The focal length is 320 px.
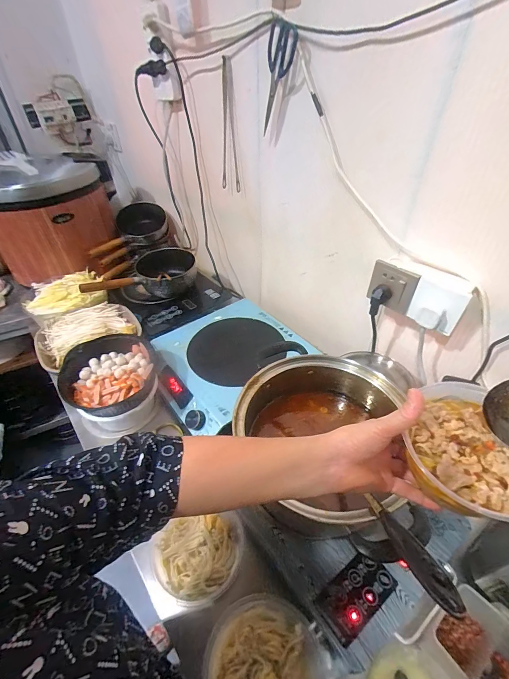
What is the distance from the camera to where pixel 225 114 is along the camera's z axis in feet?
2.24

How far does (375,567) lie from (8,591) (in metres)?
0.45

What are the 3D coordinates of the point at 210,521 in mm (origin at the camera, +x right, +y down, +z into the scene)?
(-70, 290, 508)

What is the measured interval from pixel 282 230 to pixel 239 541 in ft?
2.20

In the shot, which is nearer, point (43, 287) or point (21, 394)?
point (43, 287)

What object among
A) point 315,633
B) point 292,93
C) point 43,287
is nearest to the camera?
point 315,633

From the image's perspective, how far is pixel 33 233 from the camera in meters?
0.96

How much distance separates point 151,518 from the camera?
1.010 feet

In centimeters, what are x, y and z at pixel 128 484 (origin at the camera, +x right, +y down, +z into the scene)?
(-12.0, 13.8, 30.3)

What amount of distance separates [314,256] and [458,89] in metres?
0.39

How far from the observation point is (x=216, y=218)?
0.98 m

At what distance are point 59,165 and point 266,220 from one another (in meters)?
0.78

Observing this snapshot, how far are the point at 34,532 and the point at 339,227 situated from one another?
2.292 feet

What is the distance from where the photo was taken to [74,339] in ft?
2.62

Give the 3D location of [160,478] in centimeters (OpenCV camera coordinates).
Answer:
(-9.4, 13.9, 32.0)

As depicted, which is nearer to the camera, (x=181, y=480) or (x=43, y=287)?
(x=181, y=480)

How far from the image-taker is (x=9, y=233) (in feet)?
3.20

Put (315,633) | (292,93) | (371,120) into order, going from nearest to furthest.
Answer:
(315,633) < (371,120) < (292,93)

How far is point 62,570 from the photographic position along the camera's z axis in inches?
9.19

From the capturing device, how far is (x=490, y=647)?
1.366 ft

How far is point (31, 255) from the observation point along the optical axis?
1026 millimetres

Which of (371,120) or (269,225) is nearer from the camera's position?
(371,120)

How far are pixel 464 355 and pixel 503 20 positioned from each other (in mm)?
483
